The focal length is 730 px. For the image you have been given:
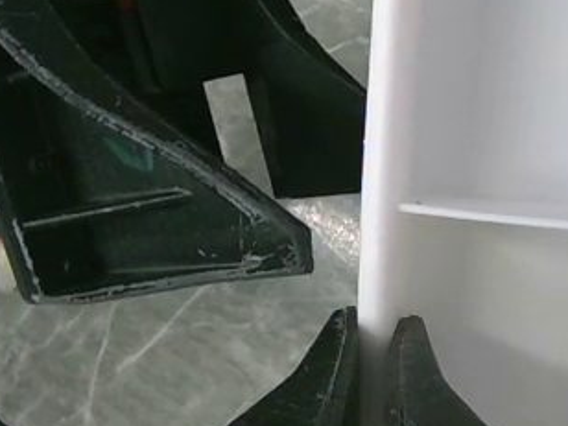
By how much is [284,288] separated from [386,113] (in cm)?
33.2

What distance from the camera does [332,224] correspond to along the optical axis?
43.1 cm

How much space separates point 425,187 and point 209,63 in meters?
0.147

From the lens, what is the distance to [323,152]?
0.895 feet

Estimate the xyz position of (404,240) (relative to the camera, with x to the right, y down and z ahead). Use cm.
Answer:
(2.3, 0.5, 13.4)

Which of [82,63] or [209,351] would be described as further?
[209,351]

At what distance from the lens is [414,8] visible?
0.129m

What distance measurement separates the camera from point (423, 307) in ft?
0.471

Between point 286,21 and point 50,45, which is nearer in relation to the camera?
point 50,45

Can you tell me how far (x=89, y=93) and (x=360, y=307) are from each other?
0.097m

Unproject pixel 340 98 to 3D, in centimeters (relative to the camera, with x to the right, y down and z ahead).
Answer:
(2.1, -4.1, 26.3)

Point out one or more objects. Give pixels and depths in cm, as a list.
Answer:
- white top tray [382,78]: 12.8 cm

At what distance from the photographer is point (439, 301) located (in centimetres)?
14.7

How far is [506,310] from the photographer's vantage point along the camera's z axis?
0.152m

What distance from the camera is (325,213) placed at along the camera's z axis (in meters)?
0.434

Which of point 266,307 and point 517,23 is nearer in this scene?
point 517,23

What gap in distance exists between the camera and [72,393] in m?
0.554

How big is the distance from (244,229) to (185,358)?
328mm
